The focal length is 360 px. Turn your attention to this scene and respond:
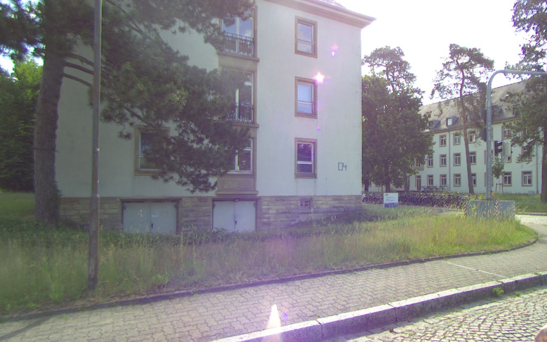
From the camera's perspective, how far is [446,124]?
205 feet

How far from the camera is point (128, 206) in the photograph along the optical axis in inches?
689

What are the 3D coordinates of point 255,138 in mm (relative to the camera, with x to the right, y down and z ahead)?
(-942, -1726, 19903)

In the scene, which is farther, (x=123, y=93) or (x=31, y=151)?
(x=31, y=151)

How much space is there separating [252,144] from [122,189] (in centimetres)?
669

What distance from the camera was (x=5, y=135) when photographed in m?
42.0

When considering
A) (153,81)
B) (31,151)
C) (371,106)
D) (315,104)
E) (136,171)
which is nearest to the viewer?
(153,81)

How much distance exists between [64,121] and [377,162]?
26103 millimetres

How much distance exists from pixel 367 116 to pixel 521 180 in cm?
3109

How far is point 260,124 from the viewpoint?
65.9 ft

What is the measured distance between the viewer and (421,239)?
7.90m

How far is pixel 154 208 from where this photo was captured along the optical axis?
17981 millimetres

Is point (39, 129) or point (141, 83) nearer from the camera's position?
point (141, 83)

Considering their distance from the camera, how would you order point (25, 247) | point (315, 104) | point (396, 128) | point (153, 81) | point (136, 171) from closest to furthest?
point (25, 247) < point (153, 81) < point (136, 171) < point (315, 104) < point (396, 128)

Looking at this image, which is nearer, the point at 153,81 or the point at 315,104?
the point at 153,81

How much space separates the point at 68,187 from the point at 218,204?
666 centimetres

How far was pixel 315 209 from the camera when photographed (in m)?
21.4

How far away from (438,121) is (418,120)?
33.4 meters

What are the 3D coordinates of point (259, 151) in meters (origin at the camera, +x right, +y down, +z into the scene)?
(-0.73, -0.99, 19.95)

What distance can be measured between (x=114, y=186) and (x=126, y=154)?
1.49 metres

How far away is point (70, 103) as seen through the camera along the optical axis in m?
16.4

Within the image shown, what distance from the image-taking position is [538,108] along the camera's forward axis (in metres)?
24.8

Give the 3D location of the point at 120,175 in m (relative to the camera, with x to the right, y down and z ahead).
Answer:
(-6.88, 0.19, 17.07)
